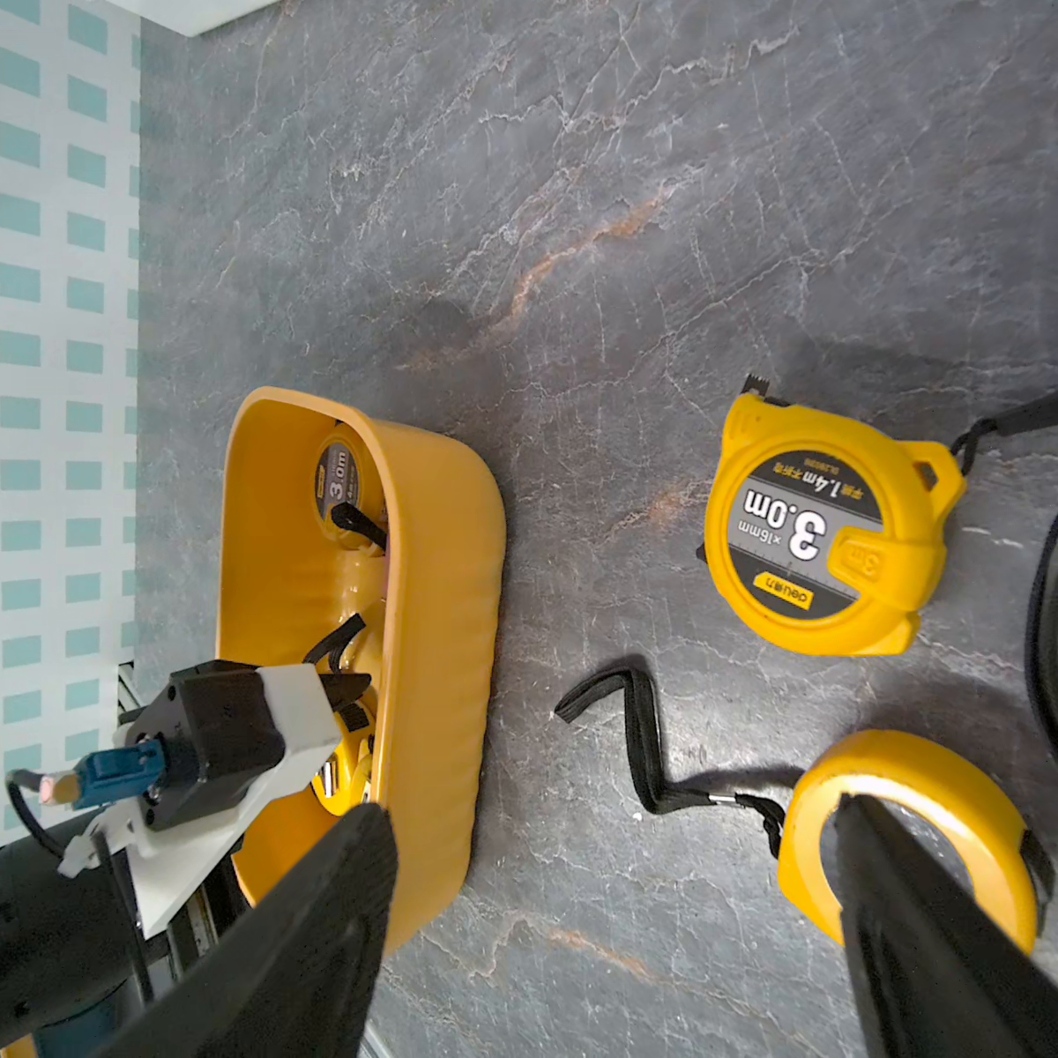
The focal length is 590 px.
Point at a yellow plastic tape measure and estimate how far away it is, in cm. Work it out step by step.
Pixel: (829, 501)
Edges: (711, 493), (940, 574)
Size in the image = √((940 - 711)² + (574 - 493)²) = 243 px
Actual size ≈ 6.0 cm
Depth = focal length · actual size / size in the image = 590 · 6.0 / 243 = 14.6 cm
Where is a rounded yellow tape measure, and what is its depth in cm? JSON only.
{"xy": [894, 765], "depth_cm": 14.8}
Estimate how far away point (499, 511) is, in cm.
25.9
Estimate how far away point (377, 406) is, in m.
0.336
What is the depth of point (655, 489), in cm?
22.1
